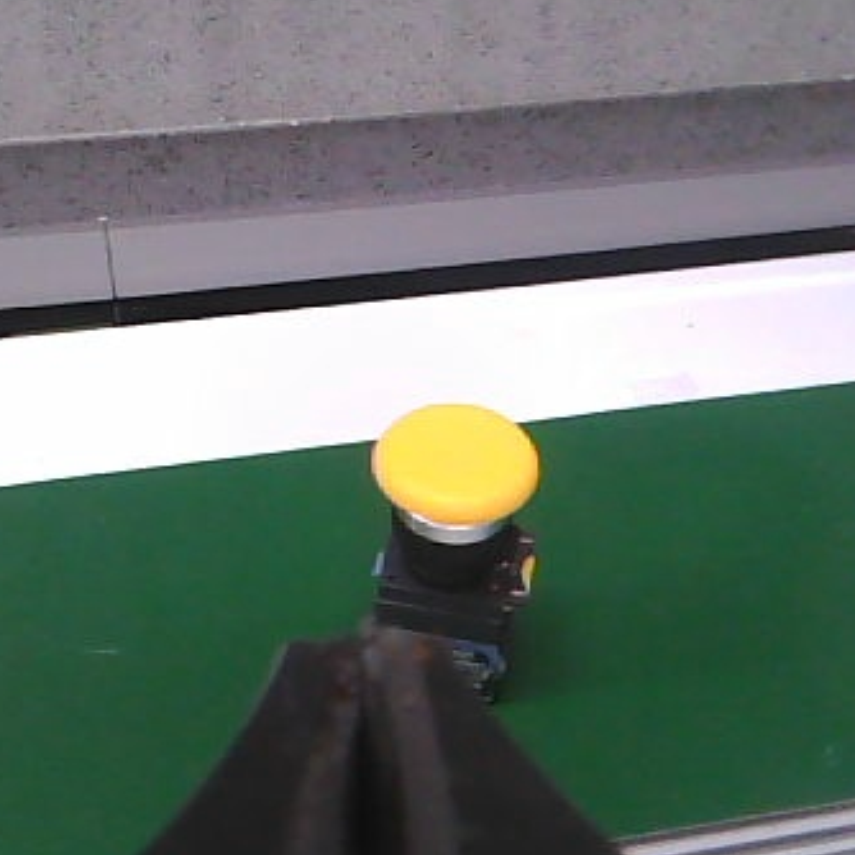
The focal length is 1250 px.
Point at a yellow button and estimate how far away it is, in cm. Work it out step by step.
Location: (449, 464)
Opposite edges: (375, 465), (536, 465)
Size in the image = 536 − 375 = 161 px
Real size ≈ 3.6 cm
Depth = focal length × real size ÷ size in the image = 1250 × 3.6 ÷ 161 = 28.0 cm
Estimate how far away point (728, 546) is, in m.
0.37
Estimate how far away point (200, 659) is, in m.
0.34
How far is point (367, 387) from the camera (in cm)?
52.9
